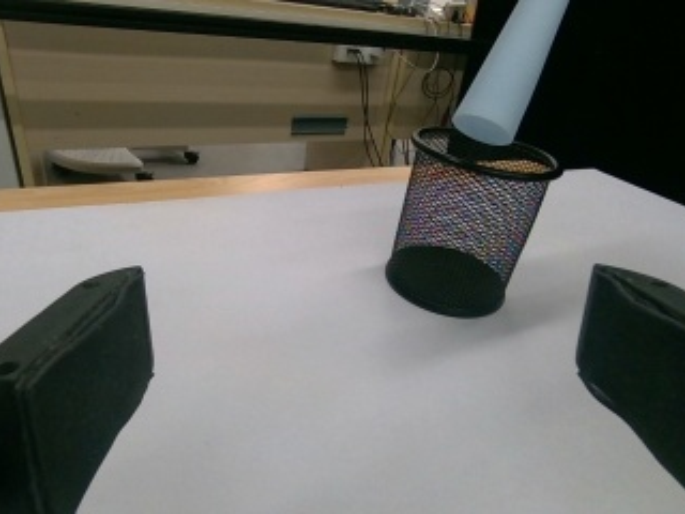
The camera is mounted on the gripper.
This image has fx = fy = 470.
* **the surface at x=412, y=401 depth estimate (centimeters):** 23.0
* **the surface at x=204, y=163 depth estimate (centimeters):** 213.7
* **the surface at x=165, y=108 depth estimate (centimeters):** 131.5
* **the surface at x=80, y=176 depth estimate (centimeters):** 174.9
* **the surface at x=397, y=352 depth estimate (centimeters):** 26.0
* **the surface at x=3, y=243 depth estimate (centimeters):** 29.2
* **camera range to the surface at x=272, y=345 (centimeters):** 24.9
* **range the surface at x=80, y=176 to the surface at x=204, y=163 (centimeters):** 55.6
